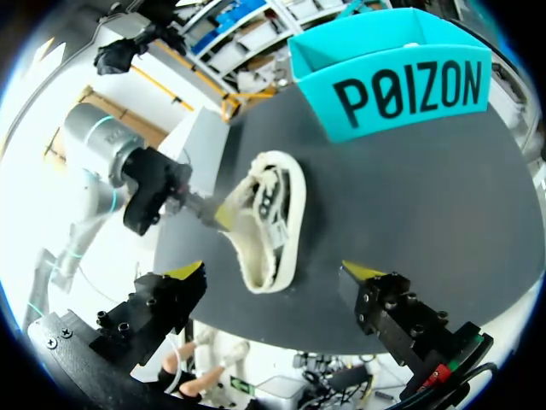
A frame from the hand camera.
Is the surface at 188,280 nearer the camera than the surface at 223,223 is?
A) Yes
B) No
A) Yes
What's the distance to the surface at 287,352 from the camera position?
A) 81.2 cm
B) 315.3 cm
C) 41.2 cm
D) 160.0 cm
A) 81.2 cm
Please tell me the depth of the surface at 402,274 as seen from the camera.
A) 18.4 cm
B) 172.7 cm
C) 81.9 cm
D) 38.9 cm
A) 18.4 cm
Need the farther of the surface at 212,348 and the surface at 195,207 from the camera.
A) the surface at 195,207
B) the surface at 212,348
B) the surface at 212,348
Give me the depth of the surface at 124,270.
A) 38.9 cm
B) 62.6 cm
C) 101.0 cm
C) 101.0 cm
Now find how far the surface at 124,270 is from the surface at 223,223.
A) 259.0 cm
B) 829.4 cm
C) 463.5 cm
D) 144.7 cm
D) 144.7 cm
